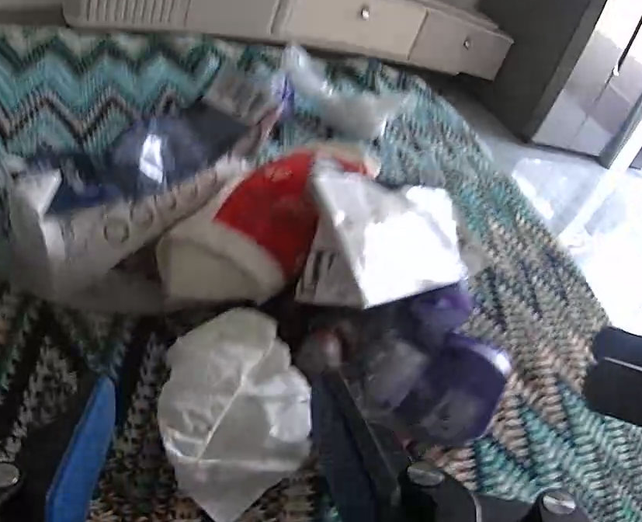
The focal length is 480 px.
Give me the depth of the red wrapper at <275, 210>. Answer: 7.3in
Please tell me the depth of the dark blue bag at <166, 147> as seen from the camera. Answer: 7.0in
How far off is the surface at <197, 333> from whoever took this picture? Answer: 6.3in
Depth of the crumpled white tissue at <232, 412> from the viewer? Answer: 5.7in
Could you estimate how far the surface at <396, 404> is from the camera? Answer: 7.2in
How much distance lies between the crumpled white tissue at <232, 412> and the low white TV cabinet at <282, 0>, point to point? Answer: 57.6in
